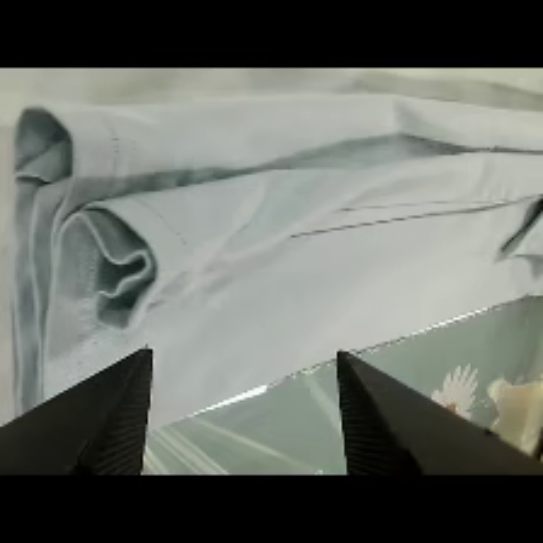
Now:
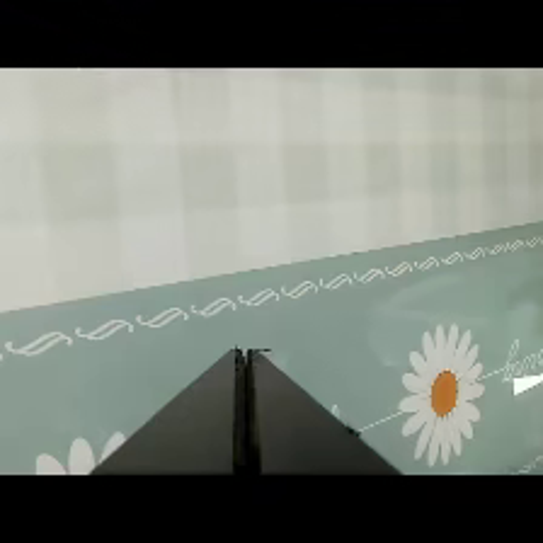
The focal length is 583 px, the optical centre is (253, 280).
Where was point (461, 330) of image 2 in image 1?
[475, 371]
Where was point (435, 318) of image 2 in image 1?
[461, 363]
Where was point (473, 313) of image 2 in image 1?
[487, 357]
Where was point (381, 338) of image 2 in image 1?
[422, 382]
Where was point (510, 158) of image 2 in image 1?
out of view
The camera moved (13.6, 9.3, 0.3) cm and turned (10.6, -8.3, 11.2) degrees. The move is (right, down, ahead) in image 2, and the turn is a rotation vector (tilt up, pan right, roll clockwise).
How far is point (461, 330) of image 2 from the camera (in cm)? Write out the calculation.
Same point in image 1: (475, 371)
Lens distortion: small
Without the rotation = (475, 371) rotated by (-10.6, 8.3, -11.2) degrees = (617, 437)
Shift in x = 617 - 461 = 156 px
Pixels from centre = 617 - 253 = 364 px
Depth = (focal length · move right - pixels from centre · move ahead) / shift = (583 · 13.6 - 364 · 0.3) / 156 = (7928.8 - 109.2) / 156 = 7819.6 / 156 = 50.1 cm
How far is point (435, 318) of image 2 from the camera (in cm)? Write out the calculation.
Same point in image 1: (461, 363)
Lens distortion: small
Without the rotation = (461, 363) rotated by (-10.6, 8.3, -11.2) degrees = (598, 430)
Shift in x = 598 - 435 = 163 px
Pixels from centre = 598 - 253 = 345 px
Depth = (focal length · move right - pixels from centre · move ahead) / shift = (583 · 13.6 - 345 · 0.3) / 163 = (7928.8 - 103.5) / 163 = 7825.3 / 163 = 48.0 cm
